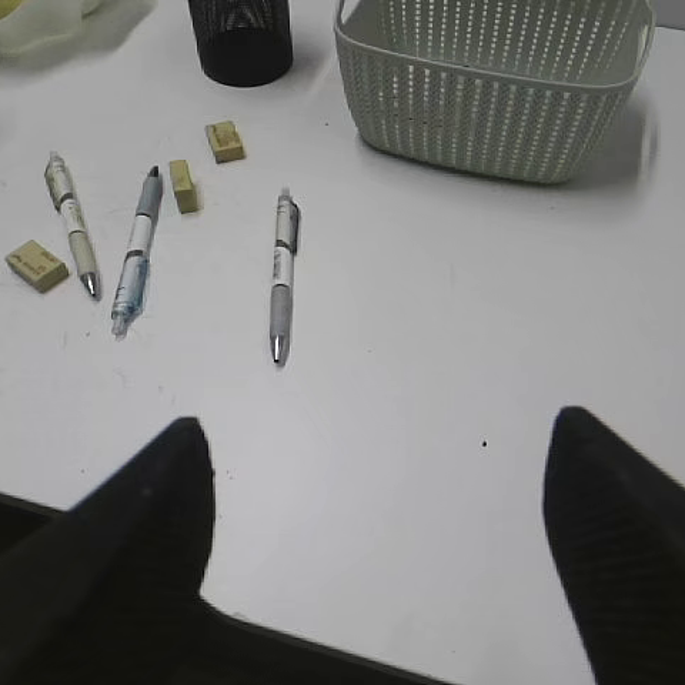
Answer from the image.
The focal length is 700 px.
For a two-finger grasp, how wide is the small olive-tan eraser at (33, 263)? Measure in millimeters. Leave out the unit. 22
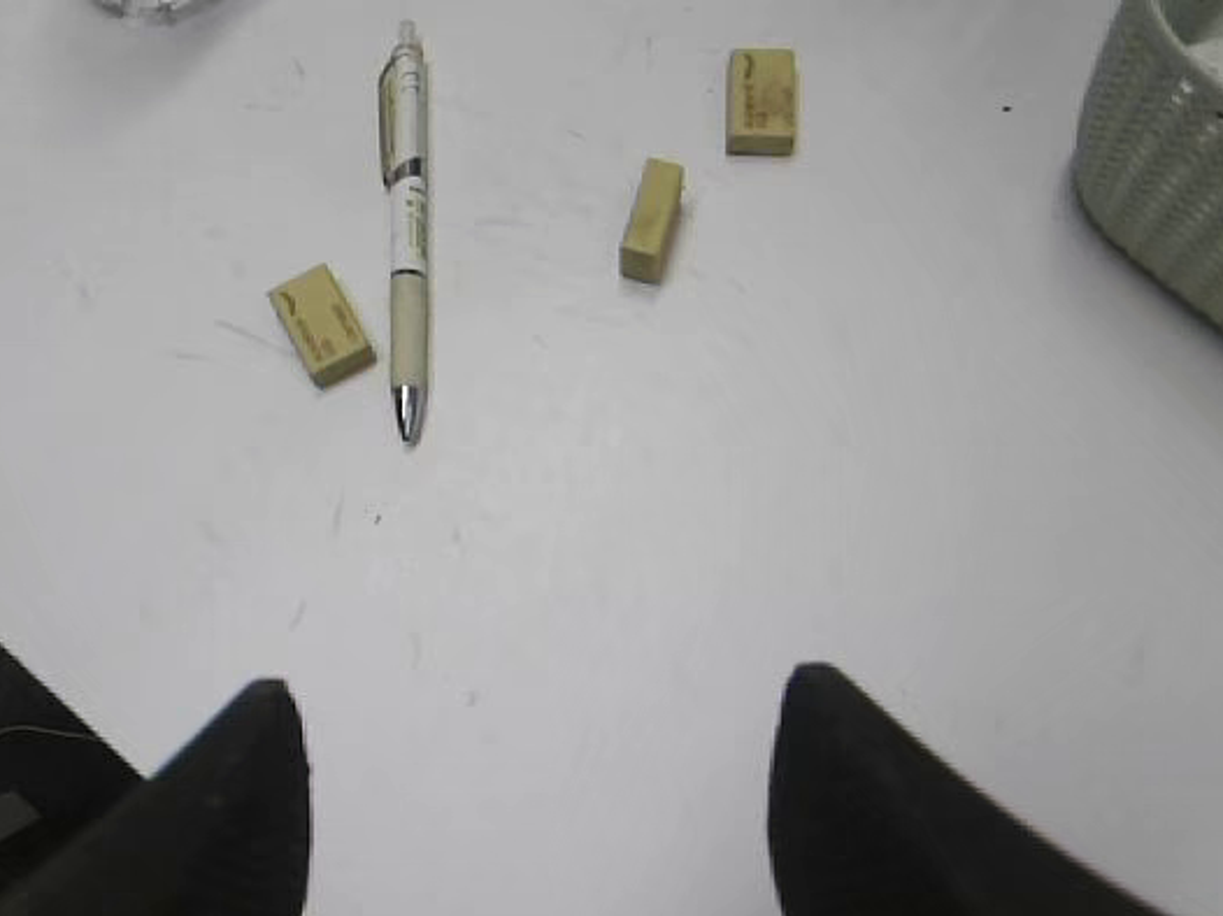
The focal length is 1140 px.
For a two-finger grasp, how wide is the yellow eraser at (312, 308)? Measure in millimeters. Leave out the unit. 20
